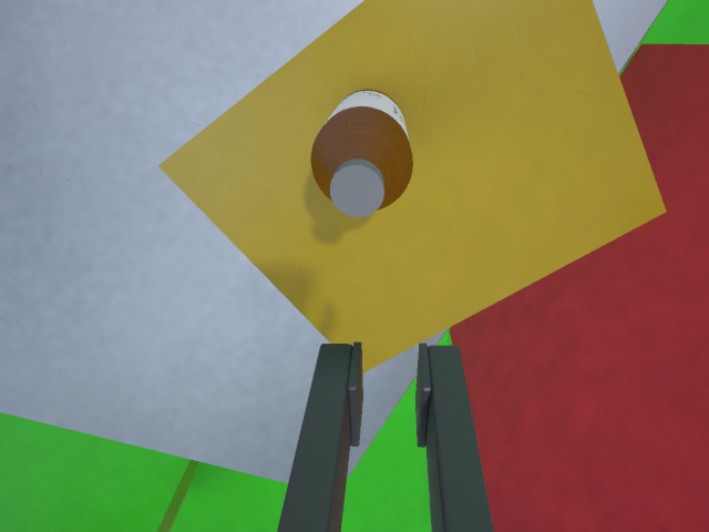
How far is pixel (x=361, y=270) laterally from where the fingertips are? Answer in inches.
1.6 inches to the left or so.
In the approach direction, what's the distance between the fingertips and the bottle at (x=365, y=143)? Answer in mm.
Estimated 163 millimeters.
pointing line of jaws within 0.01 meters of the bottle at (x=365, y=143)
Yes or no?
No
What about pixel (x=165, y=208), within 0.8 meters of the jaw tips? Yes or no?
Yes
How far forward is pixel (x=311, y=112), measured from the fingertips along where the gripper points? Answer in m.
Approx. 0.319 meters.
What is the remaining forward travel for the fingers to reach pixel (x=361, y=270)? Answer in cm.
31.2 centimeters ahead.
